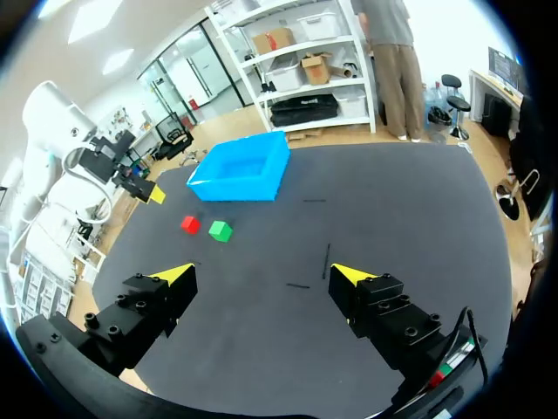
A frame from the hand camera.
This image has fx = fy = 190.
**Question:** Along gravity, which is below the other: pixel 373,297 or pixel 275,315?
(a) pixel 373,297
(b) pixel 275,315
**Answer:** b

